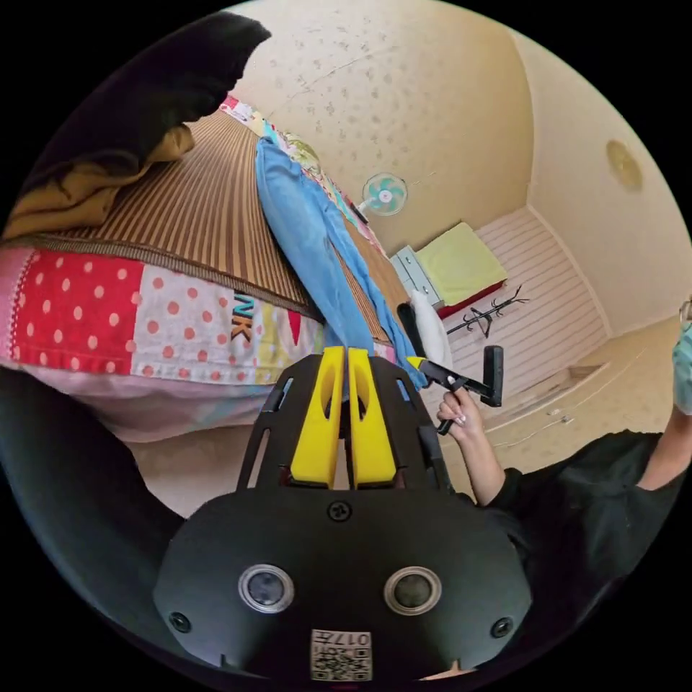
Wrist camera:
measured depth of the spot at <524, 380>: 3.07 meters.
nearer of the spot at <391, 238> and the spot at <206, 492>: The spot at <206, 492>.
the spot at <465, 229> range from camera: 3.28 meters.
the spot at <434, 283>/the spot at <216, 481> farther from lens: The spot at <434, 283>.
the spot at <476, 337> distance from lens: 3.58 meters.
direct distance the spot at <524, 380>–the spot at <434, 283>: 2.62 meters.
